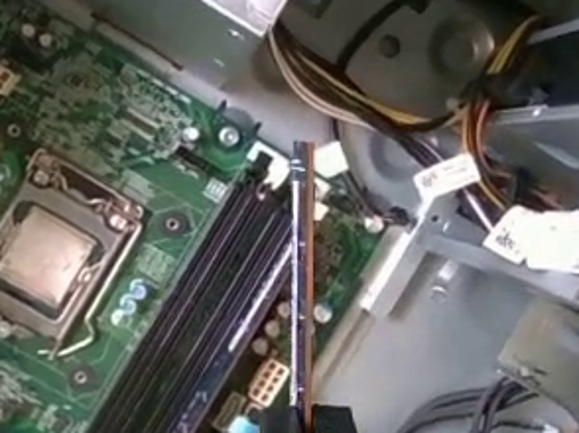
Operator: Give your best guess for how wide the processor socket is. Reply in plain English.
Robot: I'd estimate 5.0 cm.
